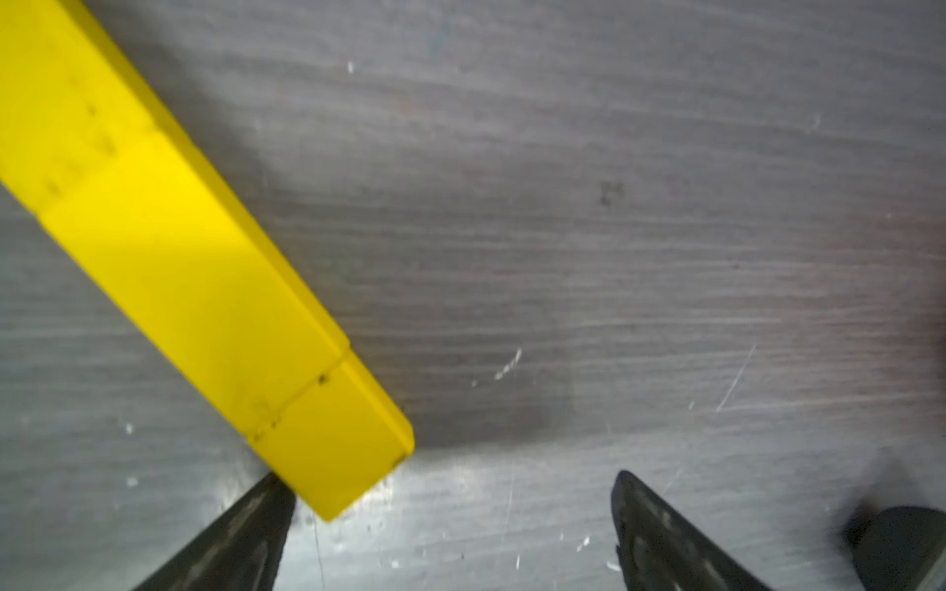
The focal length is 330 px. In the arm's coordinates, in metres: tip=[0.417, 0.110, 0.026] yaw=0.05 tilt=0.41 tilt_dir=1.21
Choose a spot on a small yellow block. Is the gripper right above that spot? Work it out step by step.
Small yellow block: at (103, 165)
Going straight down, the gripper lands at: (455, 465)
Offset right in the image ≈ -0.075 m
Offset up in the image ≈ 0.078 m
Image right, in the arm's axes = (cos(yaw), sin(yaw)) = (cos(0.05), sin(0.05)) = (0.999, 0.050)
Image up, in the arm's axes = (-sin(yaw), cos(yaw)) = (-0.050, 0.999)
Move = offset right × image right + offset up × image up = -0.075 × (0.999, 0.050) + 0.078 × (-0.050, 0.999) = (-0.079, 0.074) m
New position = tip + move = (0.417, 0.110) + (-0.079, 0.074) = (0.338, 0.184) m
Length of the move = √((-0.079)² + 0.074²) = 0.108 m
Lined up (within 0.02 m)? 0.108 ≥ 0.02, so no
